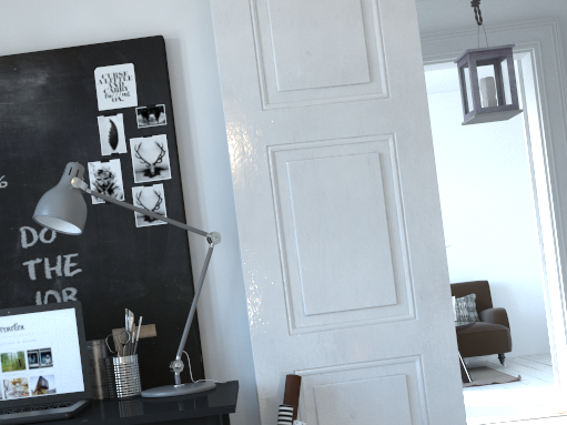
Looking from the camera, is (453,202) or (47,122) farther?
(453,202)

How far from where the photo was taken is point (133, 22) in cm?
332

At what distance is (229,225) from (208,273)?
0.17 m

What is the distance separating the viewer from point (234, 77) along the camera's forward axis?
10.3 ft

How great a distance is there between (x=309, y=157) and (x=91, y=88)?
755mm

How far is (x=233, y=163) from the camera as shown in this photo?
3121 millimetres

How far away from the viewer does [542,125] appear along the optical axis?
6.40 meters

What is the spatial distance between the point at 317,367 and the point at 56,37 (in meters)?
1.41

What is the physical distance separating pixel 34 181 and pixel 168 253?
1.65 feet

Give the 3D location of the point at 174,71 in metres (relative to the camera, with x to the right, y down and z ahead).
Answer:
(-0.37, -0.47, 3.32)

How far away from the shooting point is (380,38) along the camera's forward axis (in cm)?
325

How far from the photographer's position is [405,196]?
322cm

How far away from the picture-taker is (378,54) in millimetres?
3248

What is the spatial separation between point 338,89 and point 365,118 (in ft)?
0.41

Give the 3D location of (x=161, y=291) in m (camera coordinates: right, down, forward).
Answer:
(-0.40, 0.26, 3.20)

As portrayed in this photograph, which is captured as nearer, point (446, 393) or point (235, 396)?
point (235, 396)

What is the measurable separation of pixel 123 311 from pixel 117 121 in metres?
0.63

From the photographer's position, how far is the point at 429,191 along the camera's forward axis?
10.6ft

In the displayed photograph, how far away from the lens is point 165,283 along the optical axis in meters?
3.20

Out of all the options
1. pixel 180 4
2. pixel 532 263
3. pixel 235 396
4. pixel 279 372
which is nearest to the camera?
pixel 235 396

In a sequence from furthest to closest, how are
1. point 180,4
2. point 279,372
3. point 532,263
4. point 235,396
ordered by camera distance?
1. point 532,263
2. point 180,4
3. point 279,372
4. point 235,396

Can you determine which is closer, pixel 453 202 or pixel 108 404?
pixel 108 404

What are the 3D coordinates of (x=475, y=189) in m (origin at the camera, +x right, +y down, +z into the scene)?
(1.98, -0.23, 10.41)
